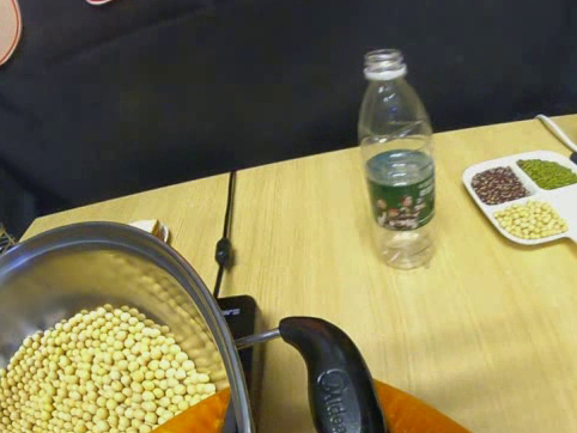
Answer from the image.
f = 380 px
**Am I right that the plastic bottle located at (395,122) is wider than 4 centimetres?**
Yes.

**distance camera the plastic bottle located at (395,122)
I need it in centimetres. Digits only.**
25.9

